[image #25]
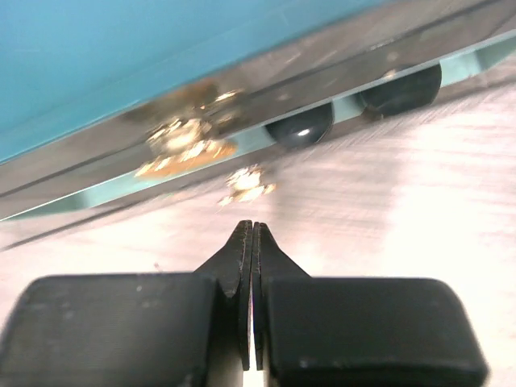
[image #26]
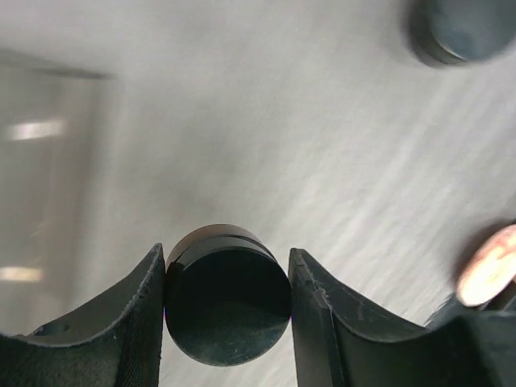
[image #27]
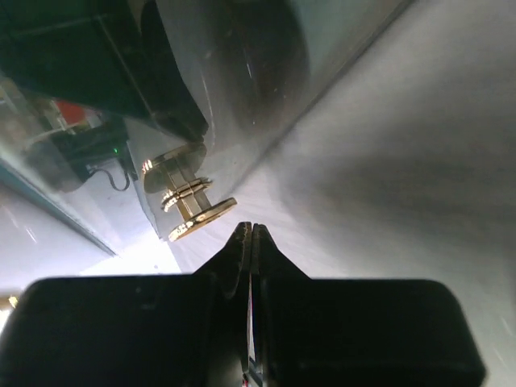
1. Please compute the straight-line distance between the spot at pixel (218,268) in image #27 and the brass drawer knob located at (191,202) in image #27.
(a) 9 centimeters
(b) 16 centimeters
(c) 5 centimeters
c
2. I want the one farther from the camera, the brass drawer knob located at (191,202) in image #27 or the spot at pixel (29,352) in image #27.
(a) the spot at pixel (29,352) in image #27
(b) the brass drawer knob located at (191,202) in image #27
b
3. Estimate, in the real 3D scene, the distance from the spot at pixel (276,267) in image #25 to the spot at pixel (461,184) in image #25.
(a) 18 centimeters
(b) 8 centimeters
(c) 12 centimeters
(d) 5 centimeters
a
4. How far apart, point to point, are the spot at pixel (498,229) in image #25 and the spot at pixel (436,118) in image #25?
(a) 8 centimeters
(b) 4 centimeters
a
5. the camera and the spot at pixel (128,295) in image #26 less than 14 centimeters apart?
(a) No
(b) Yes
b
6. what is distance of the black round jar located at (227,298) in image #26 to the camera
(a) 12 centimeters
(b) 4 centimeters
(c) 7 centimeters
a
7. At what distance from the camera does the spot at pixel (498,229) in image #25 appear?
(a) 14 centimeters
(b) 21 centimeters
b
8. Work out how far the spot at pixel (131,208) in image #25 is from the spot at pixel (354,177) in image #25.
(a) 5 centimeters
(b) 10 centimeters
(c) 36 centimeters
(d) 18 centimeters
d
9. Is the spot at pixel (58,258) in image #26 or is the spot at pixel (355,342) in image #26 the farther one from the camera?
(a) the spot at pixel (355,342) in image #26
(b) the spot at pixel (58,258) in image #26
b
